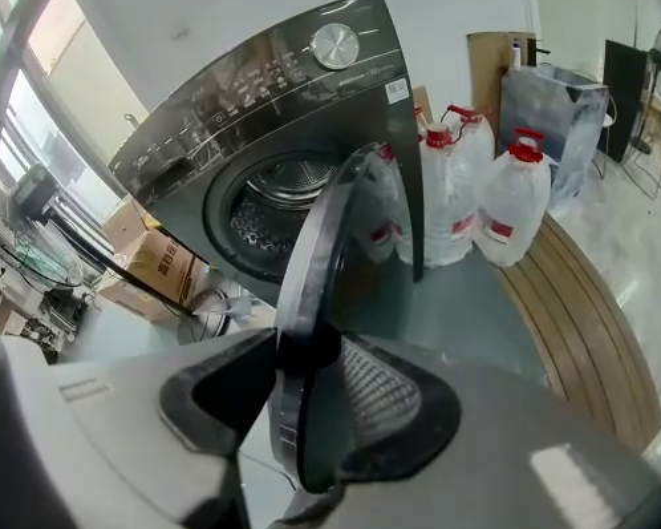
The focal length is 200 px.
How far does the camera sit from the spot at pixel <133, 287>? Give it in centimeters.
85.6 cm.

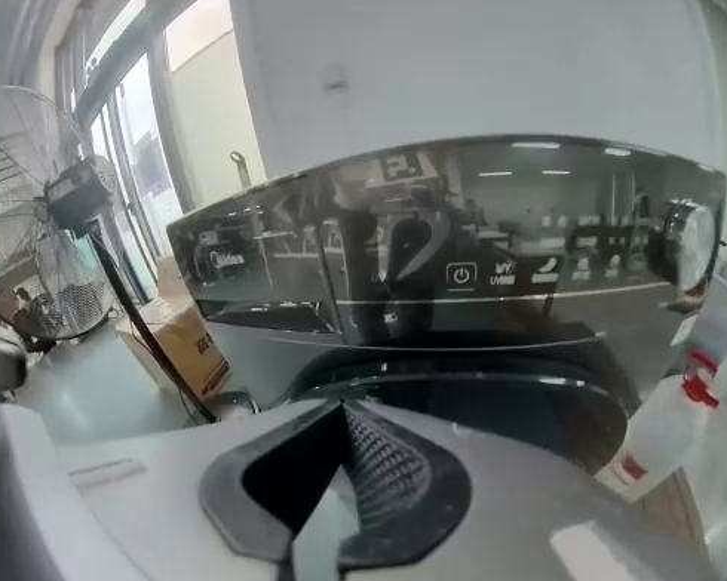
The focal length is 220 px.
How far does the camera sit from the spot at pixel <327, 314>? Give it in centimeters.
17.8 cm.

